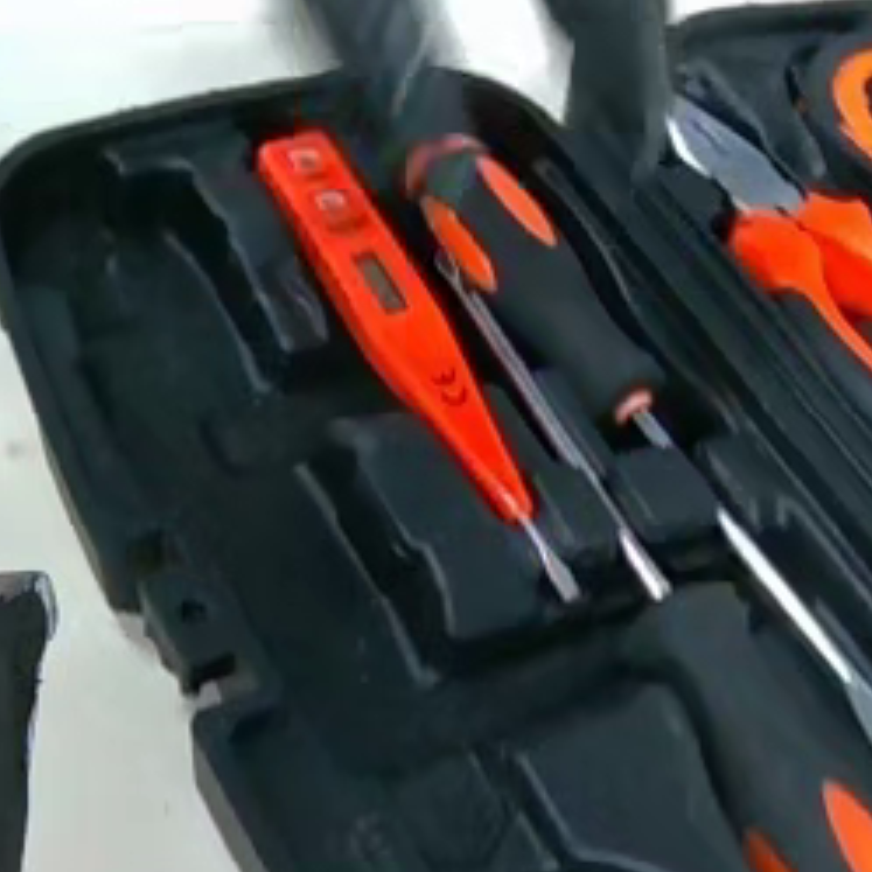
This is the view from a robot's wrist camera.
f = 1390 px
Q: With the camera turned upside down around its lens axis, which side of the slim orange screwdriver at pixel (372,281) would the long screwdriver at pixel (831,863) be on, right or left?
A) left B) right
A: A)
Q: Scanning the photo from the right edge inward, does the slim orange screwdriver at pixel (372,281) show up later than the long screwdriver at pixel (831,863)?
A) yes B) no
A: A)
